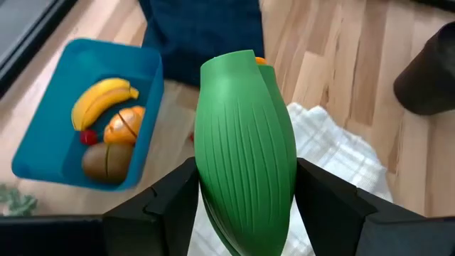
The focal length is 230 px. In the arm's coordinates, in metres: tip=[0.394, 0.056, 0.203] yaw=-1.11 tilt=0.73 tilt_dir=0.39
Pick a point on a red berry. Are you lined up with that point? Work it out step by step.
Red berry: at (89, 139)
Spot straight below the gripper: (250, 170)
Error right in the picture ≈ -0.188 m
Error up in the picture ≈ 0.080 m
Picture right, in the arm's axes = (cos(yaw), sin(yaw)) = (cos(-1.11), sin(-1.11)) = (0.445, -0.896)
Picture up, in the arm's axes = (-sin(yaw), cos(yaw)) = (0.896, 0.445)
Move = error right · picture right + error up · picture up = -0.188 · (0.445, -0.896) + 0.080 · (0.896, 0.445) = (-0.012, 0.204) m
Target = tip + move = (0.394, 0.056) + (-0.012, 0.204) = (0.382, 0.260) m
Distance to move = √((-0.012)² + 0.204²) = 0.204 m
Lined up (within 0.02 m)? 0.204 ≥ 0.02, so no
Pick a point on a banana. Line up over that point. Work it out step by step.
Banana: at (111, 91)
Spot straight below the gripper: (250, 170)
Error right in the picture ≈ -0.164 m
Error up in the picture ≈ 0.146 m
Picture right, in the arm's axes = (cos(yaw), sin(yaw)) = (cos(-1.11), sin(-1.11)) = (0.445, -0.896)
Picture up, in the arm's axes = (-sin(yaw), cos(yaw)) = (0.896, 0.445)
Move = error right · picture right + error up · picture up = -0.164 · (0.445, -0.896) + 0.146 · (0.896, 0.445) = (0.058, 0.212) m
Target = tip + move = (0.394, 0.056) + (0.058, 0.212) = (0.452, 0.268) m
Distance to move = √(0.058² + 0.212²) = 0.220 m
Already lined up (within 0.02 m)? 0.220 ≥ 0.02, so no
